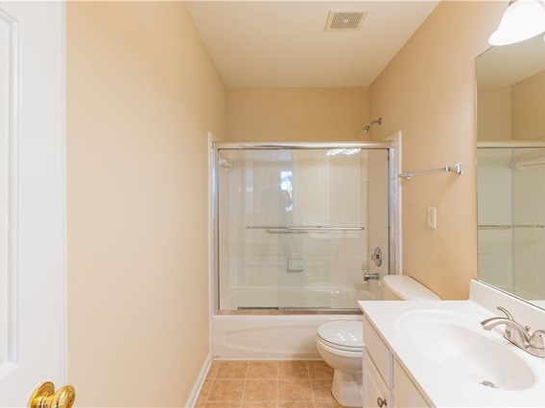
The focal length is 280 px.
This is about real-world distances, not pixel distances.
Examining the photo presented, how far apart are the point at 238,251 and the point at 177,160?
1312 mm

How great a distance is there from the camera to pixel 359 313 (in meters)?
2.38

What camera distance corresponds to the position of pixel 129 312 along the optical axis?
1.05 meters

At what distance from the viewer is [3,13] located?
470mm

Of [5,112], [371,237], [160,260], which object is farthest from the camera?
[371,237]

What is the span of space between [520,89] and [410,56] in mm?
1045

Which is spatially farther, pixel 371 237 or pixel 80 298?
pixel 371 237

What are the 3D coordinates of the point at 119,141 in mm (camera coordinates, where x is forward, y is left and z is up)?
(976, 525, 216)

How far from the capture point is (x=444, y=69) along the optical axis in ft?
5.07

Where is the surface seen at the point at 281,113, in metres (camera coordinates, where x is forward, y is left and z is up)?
(2.99, -0.10, 0.97)

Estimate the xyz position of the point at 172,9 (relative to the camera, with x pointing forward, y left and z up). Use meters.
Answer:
(1.44, 0.51, 0.99)

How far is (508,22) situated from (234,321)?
236 cm

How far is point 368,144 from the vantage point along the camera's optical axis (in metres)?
2.32

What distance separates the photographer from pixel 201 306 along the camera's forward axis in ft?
6.62

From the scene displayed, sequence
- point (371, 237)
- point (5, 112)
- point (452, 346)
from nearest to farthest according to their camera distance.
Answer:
1. point (5, 112)
2. point (452, 346)
3. point (371, 237)

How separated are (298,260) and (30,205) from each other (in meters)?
2.32

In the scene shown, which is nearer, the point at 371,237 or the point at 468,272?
the point at 468,272

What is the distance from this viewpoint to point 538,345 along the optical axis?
34.4 inches

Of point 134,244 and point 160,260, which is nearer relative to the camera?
point 134,244

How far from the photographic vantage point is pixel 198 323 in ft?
6.30

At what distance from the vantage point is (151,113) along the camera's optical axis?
1219 millimetres

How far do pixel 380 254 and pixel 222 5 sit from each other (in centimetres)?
213

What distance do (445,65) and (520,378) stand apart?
1486 mm
